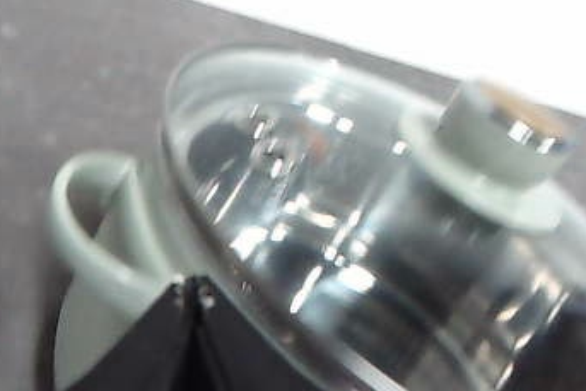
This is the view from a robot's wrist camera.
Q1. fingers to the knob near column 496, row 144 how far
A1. Approx. 178 mm

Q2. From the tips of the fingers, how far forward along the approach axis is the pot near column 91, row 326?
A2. Approx. 136 mm

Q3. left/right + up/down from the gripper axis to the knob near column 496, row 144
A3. Right 107 mm, down 23 mm

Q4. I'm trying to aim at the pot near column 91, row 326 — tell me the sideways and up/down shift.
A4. Left 38 mm, down 95 mm

